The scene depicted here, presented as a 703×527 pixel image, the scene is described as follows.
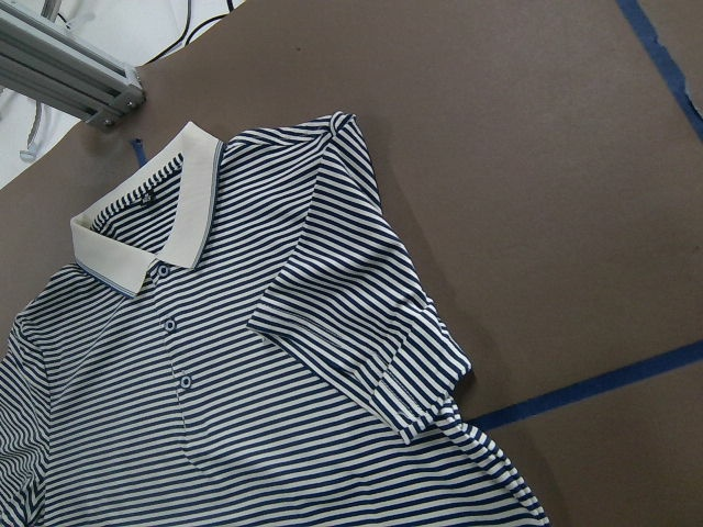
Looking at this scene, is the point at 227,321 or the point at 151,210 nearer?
the point at 227,321

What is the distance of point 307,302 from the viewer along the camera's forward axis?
37.8cm

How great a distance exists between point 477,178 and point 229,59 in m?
0.257

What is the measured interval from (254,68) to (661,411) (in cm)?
39.4

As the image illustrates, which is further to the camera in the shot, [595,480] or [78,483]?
[78,483]

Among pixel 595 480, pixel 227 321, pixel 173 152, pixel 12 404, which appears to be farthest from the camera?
pixel 12 404

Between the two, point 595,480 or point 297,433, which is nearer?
point 595,480

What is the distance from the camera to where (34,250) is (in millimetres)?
534

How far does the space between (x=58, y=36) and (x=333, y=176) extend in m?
0.259

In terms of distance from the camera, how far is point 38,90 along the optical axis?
1.426ft

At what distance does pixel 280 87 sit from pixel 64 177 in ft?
0.877

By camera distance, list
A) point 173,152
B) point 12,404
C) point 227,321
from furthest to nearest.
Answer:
point 12,404, point 173,152, point 227,321

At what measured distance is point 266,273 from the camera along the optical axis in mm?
405

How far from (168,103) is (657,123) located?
403mm

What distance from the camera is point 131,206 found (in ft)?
1.538

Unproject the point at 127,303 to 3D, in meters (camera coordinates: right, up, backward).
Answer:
(-0.203, -0.038, -0.458)

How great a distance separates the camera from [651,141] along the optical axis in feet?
0.995

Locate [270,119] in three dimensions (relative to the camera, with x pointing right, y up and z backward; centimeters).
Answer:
(-6.9, 12.0, -42.8)

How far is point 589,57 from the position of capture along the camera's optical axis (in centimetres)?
32.5

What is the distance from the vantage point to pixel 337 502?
35.0cm

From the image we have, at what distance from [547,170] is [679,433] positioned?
16.9cm

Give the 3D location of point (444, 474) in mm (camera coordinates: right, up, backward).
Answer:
(58, -135, -322)

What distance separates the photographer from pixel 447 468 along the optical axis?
32.2 cm
